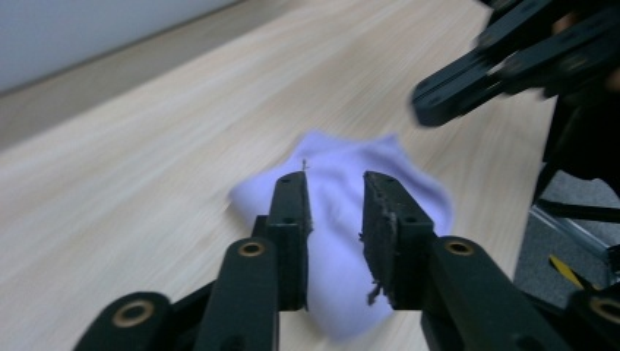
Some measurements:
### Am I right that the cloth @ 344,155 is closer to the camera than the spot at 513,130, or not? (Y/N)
Y

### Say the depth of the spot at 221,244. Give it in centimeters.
about 15.1 centimeters

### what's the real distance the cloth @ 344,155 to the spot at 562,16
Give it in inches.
about 4.9 inches

